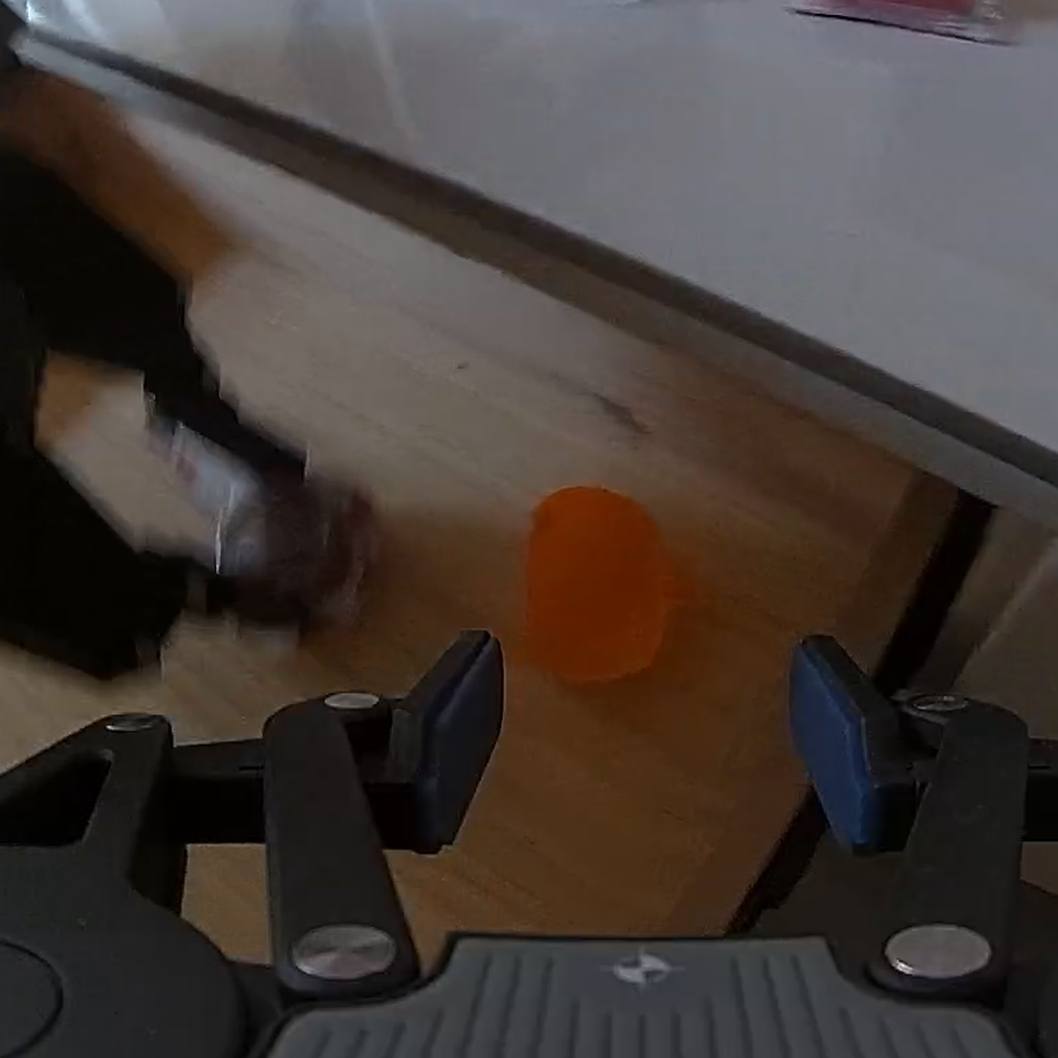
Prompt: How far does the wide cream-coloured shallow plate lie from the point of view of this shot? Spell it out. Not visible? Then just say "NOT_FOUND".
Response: NOT_FOUND

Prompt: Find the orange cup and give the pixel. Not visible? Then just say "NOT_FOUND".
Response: column 599, row 587

